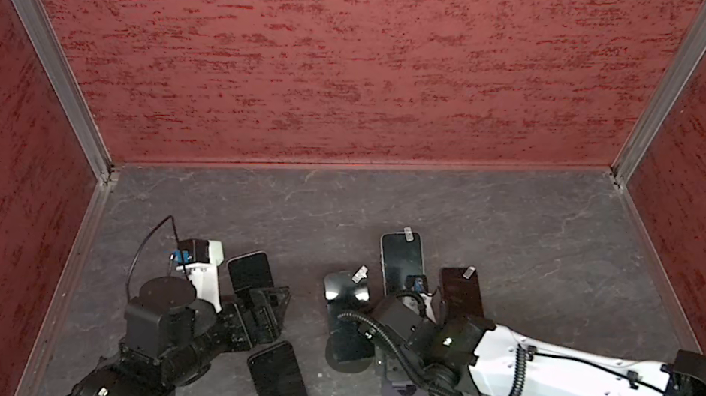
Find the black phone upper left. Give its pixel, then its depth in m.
(245, 272), 0.912 m
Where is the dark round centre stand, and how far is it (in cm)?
(351, 367), 92.4 cm
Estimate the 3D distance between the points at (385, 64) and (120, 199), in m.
0.632
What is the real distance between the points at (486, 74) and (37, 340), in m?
0.996
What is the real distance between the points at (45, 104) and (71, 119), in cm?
8.9
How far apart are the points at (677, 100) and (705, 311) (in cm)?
41.7
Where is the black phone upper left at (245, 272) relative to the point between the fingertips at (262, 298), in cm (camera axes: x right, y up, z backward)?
-5.2, 2.0, -15.9
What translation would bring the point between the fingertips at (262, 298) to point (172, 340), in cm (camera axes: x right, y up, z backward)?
-6.5, -1.5, 19.4
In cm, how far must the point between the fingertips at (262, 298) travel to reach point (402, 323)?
20.5
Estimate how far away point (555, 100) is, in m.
1.123
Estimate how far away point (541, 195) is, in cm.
119.5
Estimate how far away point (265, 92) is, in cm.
110.5
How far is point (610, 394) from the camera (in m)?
0.482
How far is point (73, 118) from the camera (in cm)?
113.6
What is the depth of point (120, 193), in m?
1.200
